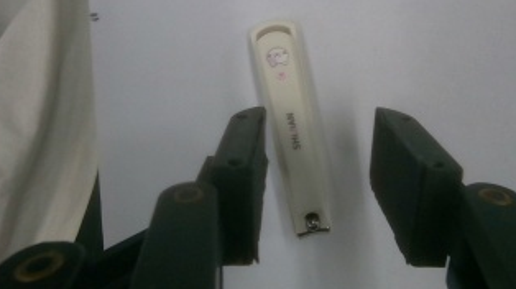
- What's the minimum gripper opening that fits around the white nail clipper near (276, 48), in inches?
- around 0.6 inches
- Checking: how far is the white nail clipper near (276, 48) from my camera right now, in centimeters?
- around 12.1 centimeters
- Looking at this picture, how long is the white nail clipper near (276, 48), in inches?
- around 2.8 inches
